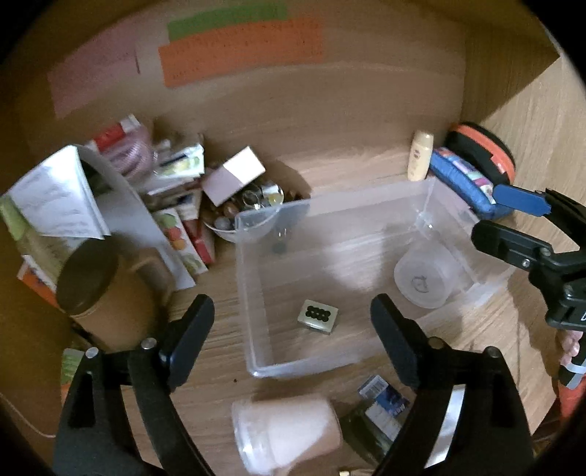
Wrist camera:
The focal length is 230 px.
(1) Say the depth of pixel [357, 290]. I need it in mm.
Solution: 238 millimetres
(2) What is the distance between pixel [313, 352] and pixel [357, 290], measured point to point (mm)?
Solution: 85 millimetres
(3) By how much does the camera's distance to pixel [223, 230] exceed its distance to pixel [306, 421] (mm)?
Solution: 140 millimetres
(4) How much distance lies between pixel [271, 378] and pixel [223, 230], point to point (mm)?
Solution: 166 millimetres
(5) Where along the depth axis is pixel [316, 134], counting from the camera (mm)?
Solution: 305 millimetres
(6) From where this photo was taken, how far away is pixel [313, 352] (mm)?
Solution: 195 millimetres
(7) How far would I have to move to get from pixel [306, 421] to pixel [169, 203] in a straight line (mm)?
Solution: 222 millimetres
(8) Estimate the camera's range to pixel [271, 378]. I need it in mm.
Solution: 179 millimetres
